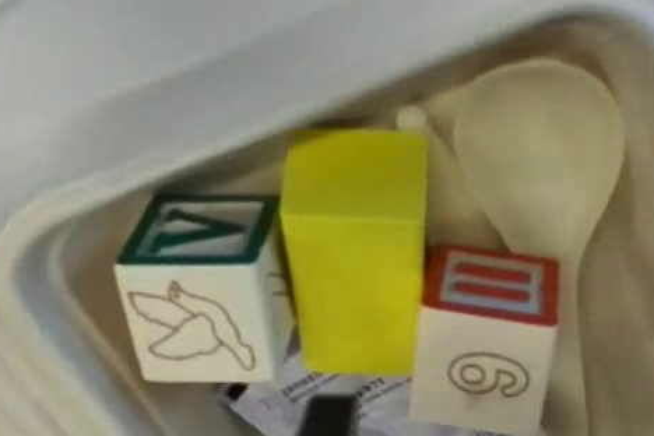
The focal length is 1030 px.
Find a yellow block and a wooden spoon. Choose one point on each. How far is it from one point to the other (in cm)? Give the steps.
Yellow block: pixel (355, 253), depth: about 21.6 cm
Wooden spoon: pixel (540, 158), depth: about 22.5 cm
Offset in the image plane: about 4.5 cm
Depth offset = 22.5 - 21.6 = 0.9 cm
Total distance = sqrt(offset in the image plane^2 + depth offset^2) = sqrt(4.5^2 + 0.9^2) = 4.6 cm
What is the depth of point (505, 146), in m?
0.223
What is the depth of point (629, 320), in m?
0.261
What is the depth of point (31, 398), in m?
0.230
